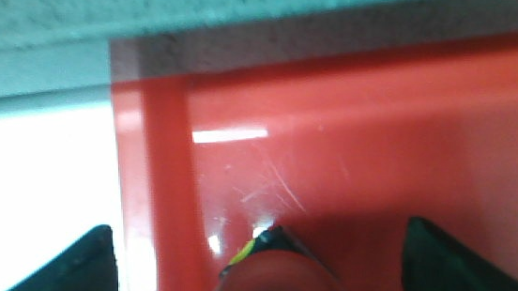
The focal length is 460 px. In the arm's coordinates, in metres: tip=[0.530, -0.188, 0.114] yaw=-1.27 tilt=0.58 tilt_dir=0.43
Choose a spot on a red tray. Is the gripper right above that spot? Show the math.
Red tray: pixel (334, 148)
Going straight down, the gripper lands at: (272, 255)
Error right in the picture ≈ 0.023 m
Error up in the picture ≈ 0.041 m
Picture right, in the arm's axes = (cos(yaw), sin(yaw)) = (cos(-1.27), sin(-1.27)) = (0.296, -0.955)
Picture up, in the arm's axes = (-sin(yaw), cos(yaw)) = (0.955, 0.296)
Move = error right × picture right + error up × picture up = 0.023 × (0.296, -0.955) + 0.041 × (0.955, 0.296) = (0.046, -0.010) m
Target = tip + move = (0.530, -0.188) + (0.046, -0.010) = (0.576, -0.198) m
Length of the move = √(0.046² + (-0.010)²) = 0.047 m
Lined up (within 0.02 m)? 0.047 ≥ 0.02, so no
